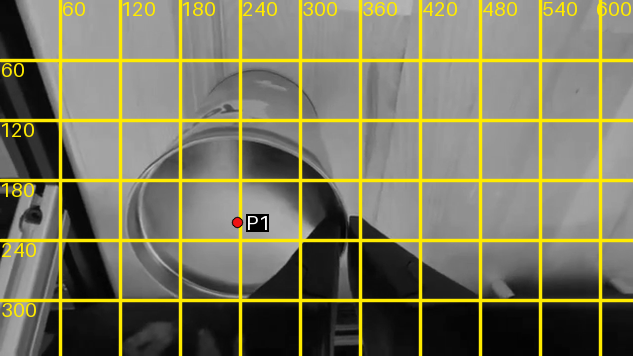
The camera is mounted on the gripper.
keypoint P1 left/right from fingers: left by 39 millimetres
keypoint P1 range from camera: 115 millimetres
